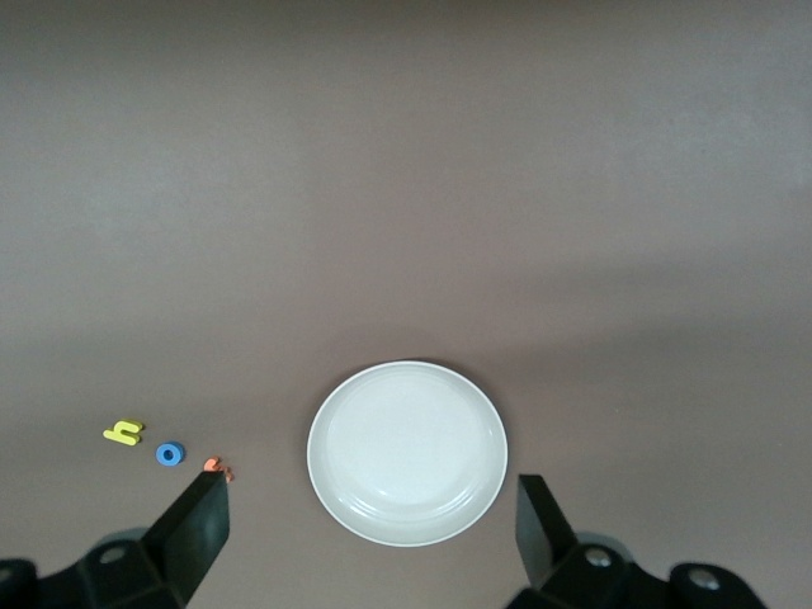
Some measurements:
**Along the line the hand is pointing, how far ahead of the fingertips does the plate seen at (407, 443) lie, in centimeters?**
33.0 cm

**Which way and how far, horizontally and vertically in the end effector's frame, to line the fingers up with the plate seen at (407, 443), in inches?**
0.5 in to the right; 4.7 in down

